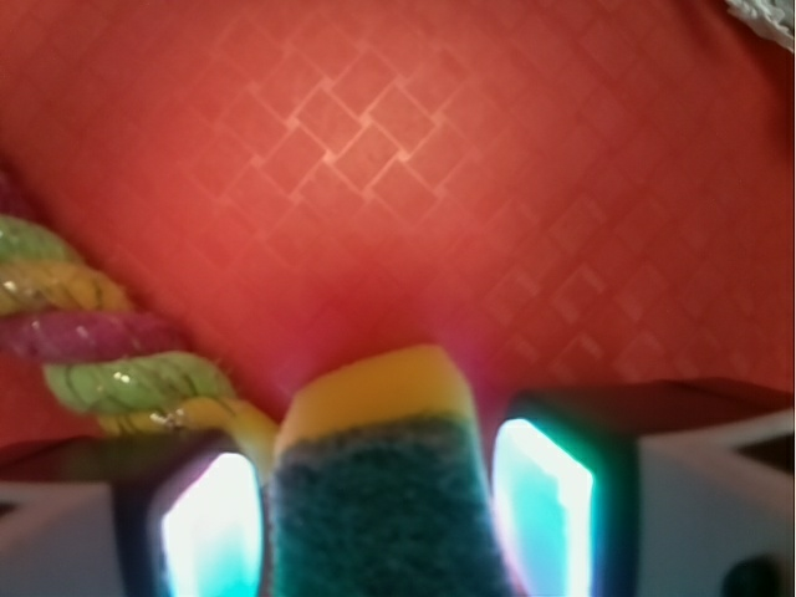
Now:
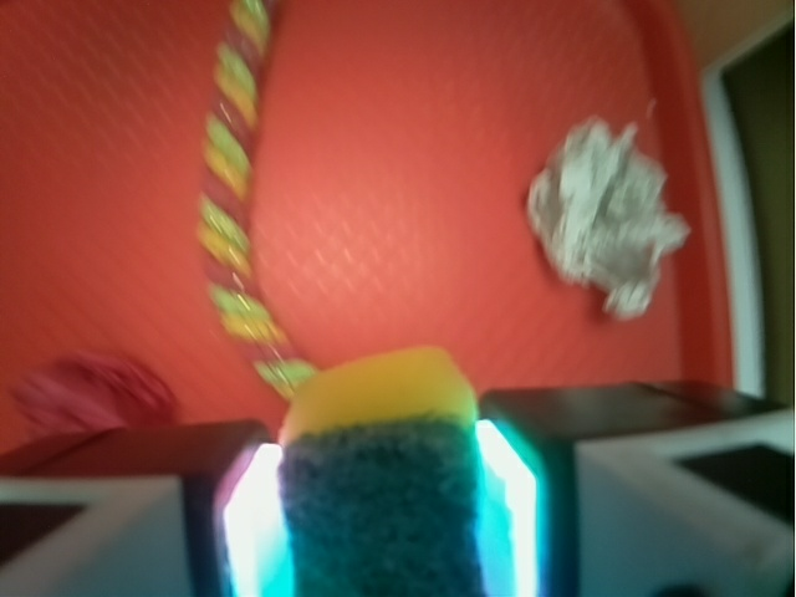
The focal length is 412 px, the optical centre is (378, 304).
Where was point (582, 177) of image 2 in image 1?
out of view
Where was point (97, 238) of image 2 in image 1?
out of view
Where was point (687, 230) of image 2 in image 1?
out of view
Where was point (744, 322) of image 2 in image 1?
out of view
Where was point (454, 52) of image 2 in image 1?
out of view
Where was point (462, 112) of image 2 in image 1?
out of view
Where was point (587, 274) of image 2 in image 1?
[763, 17]
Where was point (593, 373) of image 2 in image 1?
[749, 267]
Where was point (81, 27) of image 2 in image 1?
out of view
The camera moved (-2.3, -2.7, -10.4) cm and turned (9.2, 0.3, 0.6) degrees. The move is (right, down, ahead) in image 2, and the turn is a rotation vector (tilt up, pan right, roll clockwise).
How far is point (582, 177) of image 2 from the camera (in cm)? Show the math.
Same point in image 1: out of view, so can't triangulate
Depth by eye ≈ 16.0 cm
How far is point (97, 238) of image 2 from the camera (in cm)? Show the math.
Same point in image 1: out of view, so can't triangulate
Depth by eye ≈ 16.5 cm
